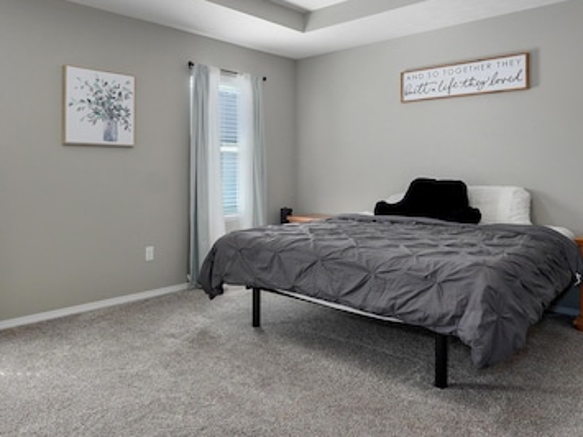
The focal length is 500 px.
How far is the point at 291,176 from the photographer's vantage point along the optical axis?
5.72 meters

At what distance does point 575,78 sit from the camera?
3.92 metres

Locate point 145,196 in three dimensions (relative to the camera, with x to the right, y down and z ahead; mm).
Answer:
(-1276, -199, 4262)

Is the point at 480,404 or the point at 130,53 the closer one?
the point at 480,404

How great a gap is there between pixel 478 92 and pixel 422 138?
636mm

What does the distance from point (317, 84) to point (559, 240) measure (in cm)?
302

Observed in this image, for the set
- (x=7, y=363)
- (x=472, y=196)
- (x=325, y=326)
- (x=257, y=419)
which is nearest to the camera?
(x=257, y=419)

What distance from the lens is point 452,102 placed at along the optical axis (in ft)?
15.0

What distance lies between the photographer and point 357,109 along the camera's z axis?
5.17 m

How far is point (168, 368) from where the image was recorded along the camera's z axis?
2803 millimetres

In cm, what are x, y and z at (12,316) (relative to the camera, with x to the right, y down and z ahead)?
(-198, 68, 347)

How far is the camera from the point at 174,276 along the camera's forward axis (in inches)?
179

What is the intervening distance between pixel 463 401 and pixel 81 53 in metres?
3.47

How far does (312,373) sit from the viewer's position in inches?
109

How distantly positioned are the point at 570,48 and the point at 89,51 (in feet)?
12.3

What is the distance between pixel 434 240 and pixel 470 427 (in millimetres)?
1260

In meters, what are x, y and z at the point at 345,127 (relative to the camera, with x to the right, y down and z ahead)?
(0.56, -0.98, 5.28)

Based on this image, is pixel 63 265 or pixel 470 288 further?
pixel 63 265

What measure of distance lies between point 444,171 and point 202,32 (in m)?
2.58

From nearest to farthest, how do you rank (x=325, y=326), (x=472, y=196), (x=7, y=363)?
(x=7, y=363)
(x=325, y=326)
(x=472, y=196)

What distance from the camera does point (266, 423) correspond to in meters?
2.25

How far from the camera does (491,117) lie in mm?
4364

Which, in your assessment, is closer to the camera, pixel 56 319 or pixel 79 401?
pixel 79 401
